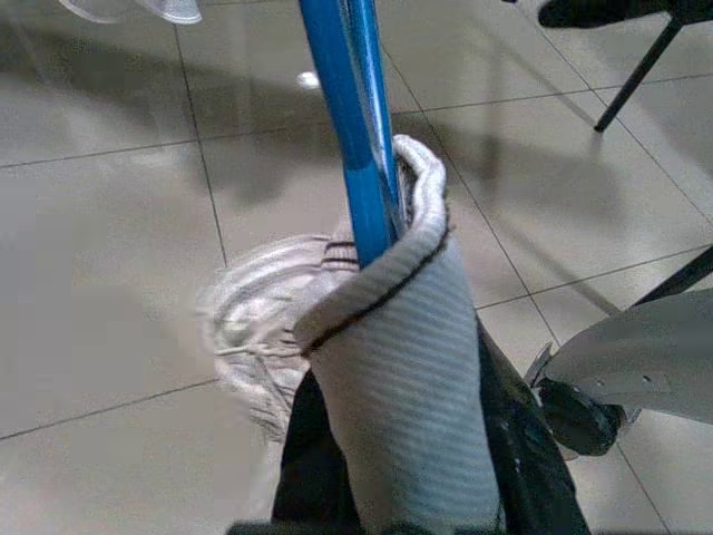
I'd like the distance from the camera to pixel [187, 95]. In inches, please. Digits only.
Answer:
40.1
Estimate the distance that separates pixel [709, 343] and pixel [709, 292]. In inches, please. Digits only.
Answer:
1.8
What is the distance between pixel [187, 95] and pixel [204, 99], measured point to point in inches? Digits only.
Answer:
1.5
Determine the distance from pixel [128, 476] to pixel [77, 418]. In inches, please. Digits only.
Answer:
4.9
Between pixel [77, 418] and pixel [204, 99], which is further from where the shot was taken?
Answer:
pixel [204, 99]
